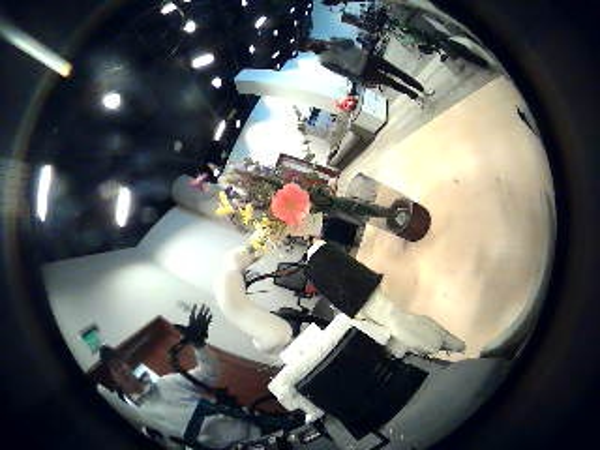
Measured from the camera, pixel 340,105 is 240 cm away.
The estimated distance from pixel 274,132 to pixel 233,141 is 139 cm.
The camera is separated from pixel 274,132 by 405 cm.
